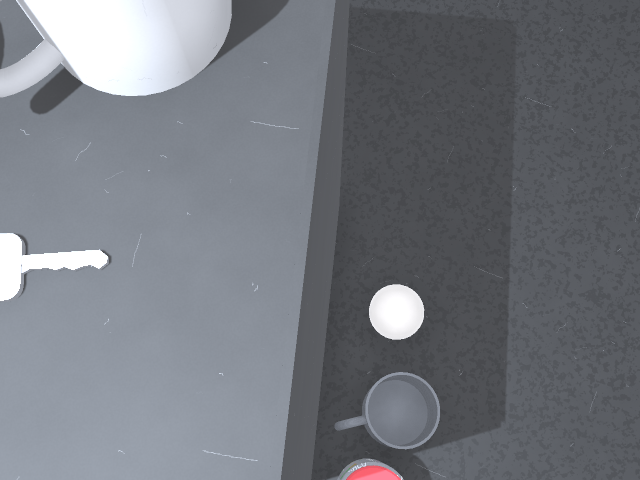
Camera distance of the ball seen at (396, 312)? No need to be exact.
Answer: 32 inches.
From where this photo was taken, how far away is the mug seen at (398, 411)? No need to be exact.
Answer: 33 inches.
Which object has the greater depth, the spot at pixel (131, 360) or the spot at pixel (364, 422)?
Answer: The spot at pixel (364, 422).
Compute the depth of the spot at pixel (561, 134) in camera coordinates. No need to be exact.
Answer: 37 inches.
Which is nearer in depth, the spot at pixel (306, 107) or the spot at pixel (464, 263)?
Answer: The spot at pixel (306, 107).
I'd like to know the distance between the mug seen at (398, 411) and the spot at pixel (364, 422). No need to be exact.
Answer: 3 inches.
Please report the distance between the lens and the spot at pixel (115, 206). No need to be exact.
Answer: 10 inches.
